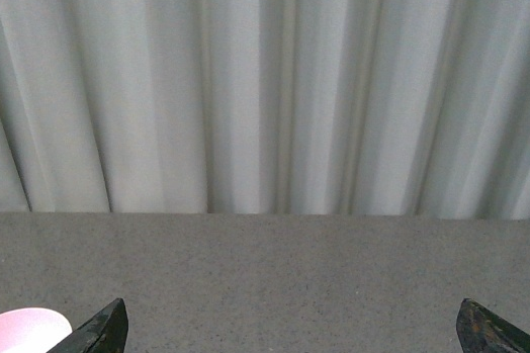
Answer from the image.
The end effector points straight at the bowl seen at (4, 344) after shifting 27.5cm to the left and 26.4cm down.
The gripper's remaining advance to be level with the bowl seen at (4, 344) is 22.8cm.
